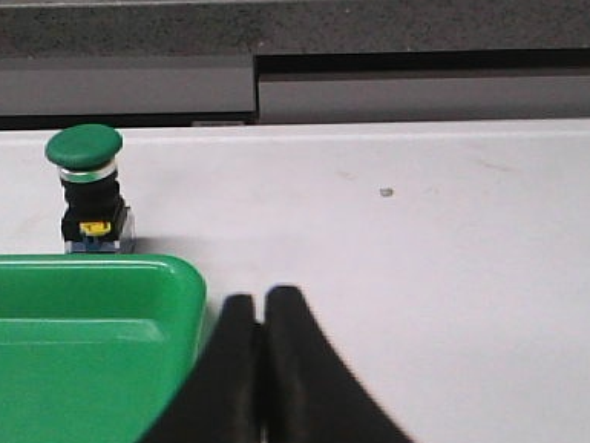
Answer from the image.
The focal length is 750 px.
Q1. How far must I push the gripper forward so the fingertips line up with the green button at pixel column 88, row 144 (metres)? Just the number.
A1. 0.255

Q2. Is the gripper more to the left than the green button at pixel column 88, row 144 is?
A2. No

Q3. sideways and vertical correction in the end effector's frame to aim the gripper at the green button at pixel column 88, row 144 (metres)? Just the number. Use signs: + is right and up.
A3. (-0.089, -0.063)

